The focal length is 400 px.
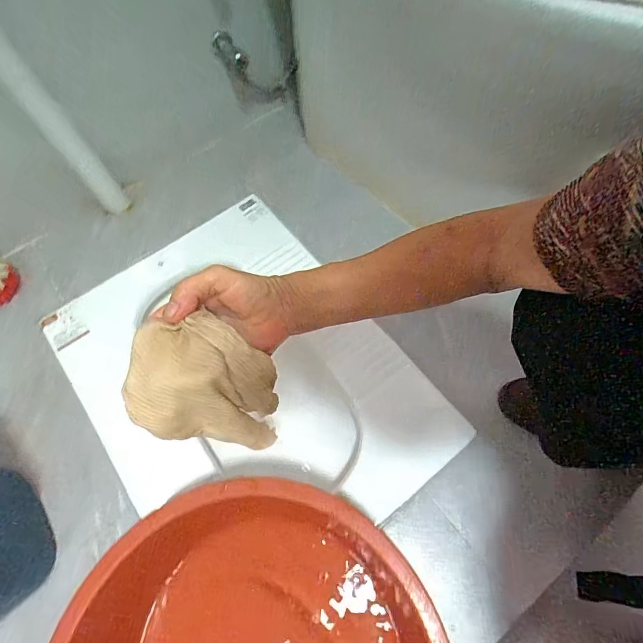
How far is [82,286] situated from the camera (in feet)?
2.487

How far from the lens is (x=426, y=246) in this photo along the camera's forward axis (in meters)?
0.332

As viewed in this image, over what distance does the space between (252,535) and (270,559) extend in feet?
0.122

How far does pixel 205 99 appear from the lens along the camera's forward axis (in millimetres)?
760

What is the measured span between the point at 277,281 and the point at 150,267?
1.504ft

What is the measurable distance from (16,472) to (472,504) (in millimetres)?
624

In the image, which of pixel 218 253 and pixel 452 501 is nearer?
pixel 452 501

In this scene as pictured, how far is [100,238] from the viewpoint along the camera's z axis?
0.749 m

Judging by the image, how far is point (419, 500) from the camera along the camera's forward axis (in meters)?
0.539

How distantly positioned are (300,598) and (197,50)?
0.829 metres

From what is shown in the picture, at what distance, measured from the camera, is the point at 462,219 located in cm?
33.9

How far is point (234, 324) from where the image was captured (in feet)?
1.083

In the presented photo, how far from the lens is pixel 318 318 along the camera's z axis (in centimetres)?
34.6

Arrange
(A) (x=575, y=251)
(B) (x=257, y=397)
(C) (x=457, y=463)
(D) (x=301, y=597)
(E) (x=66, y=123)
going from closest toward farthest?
(A) (x=575, y=251), (B) (x=257, y=397), (D) (x=301, y=597), (C) (x=457, y=463), (E) (x=66, y=123)

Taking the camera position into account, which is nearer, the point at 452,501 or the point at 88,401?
the point at 452,501

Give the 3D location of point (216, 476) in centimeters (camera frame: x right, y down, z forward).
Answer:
(-14.7, 21.8, 56.1)

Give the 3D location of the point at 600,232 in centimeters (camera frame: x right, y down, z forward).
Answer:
(16.1, -5.2, 23.2)

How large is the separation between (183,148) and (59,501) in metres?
0.639

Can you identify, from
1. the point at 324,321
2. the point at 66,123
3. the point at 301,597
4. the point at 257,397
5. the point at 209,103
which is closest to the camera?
the point at 257,397

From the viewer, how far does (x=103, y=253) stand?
763 millimetres

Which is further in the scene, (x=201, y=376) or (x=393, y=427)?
(x=393, y=427)

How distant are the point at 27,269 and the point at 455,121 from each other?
0.748m

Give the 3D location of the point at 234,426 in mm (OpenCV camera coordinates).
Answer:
(-76, 92, 348)
